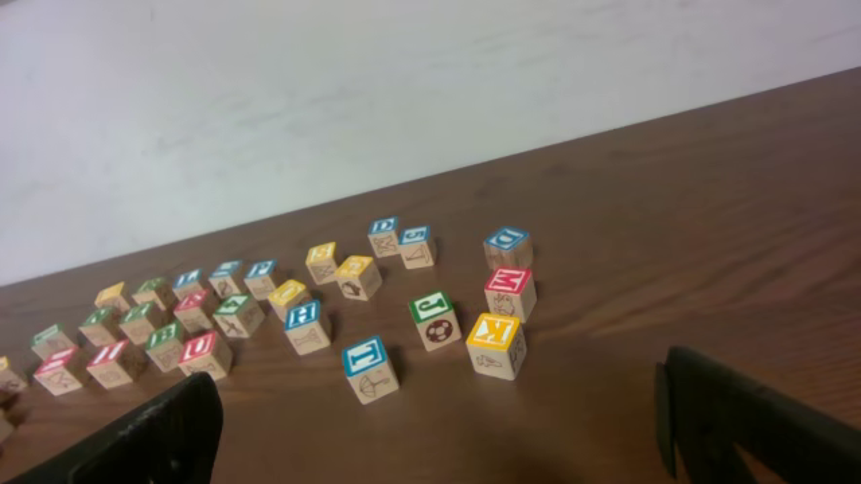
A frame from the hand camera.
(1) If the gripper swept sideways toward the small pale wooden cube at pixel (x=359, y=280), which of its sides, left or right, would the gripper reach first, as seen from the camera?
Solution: right
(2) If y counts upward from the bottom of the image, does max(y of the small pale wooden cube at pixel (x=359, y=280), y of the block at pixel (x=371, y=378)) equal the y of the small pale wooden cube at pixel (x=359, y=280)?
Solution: yes
